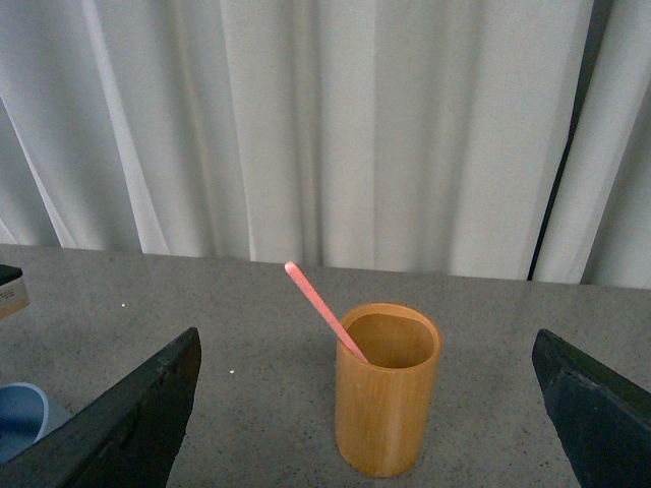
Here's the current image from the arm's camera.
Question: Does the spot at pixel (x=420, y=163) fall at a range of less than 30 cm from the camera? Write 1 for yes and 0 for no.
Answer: 0

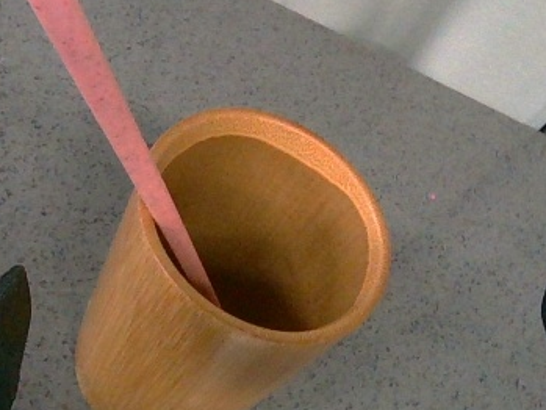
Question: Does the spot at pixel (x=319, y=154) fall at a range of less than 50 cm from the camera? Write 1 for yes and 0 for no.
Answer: 1

